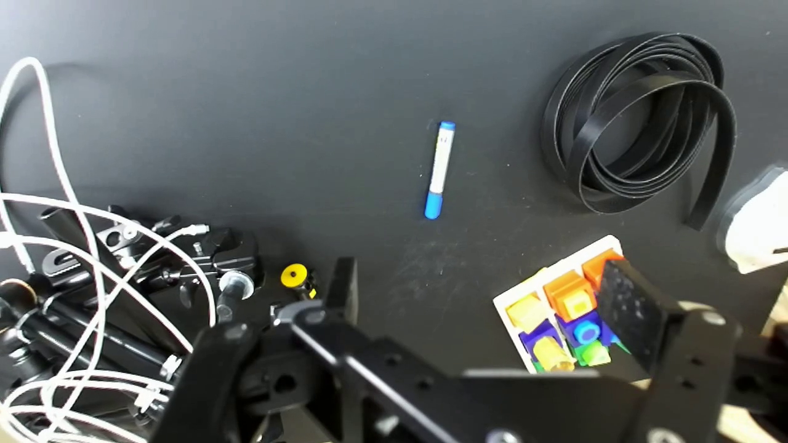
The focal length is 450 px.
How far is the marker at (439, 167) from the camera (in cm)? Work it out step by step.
Real size ≈ 13.1 cm
Opposite edges: (430, 219), (448, 121)
Apparent size = √((448 − 430)² + (219 − 121)²) = 100 px
Depth = focal length × real size ÷ apparent size = 450 × 13.1 ÷ 100 = 59.0 cm
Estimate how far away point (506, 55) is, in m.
0.539
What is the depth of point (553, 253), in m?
0.694
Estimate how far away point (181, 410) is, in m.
0.084
